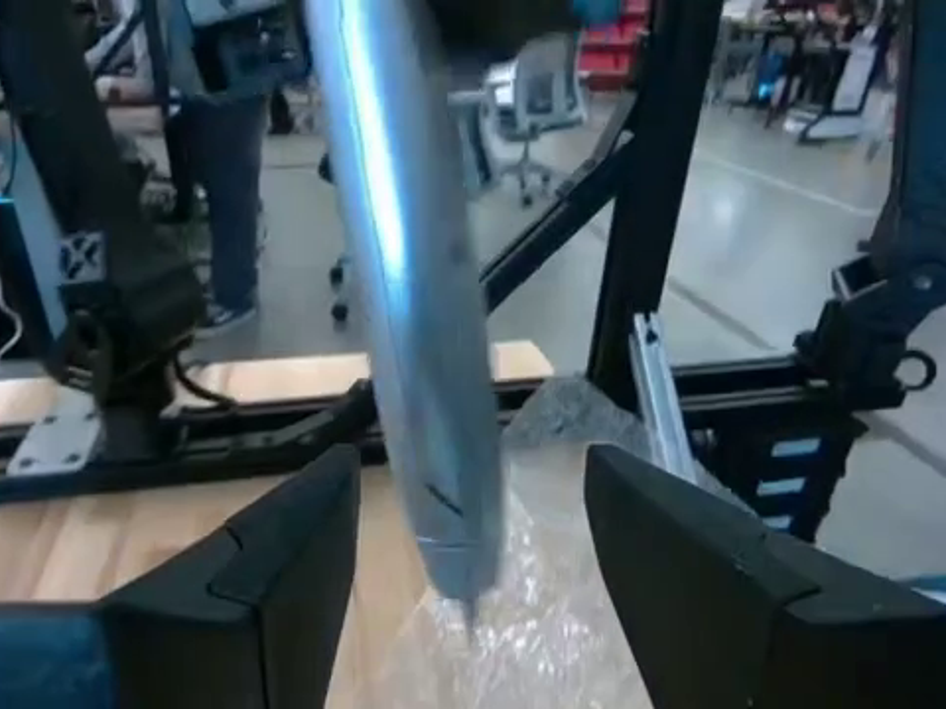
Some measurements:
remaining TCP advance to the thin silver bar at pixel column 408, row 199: 3.4 cm
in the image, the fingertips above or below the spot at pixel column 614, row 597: Above
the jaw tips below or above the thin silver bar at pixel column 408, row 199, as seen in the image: Below
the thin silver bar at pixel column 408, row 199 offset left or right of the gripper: Left: 1.3 cm
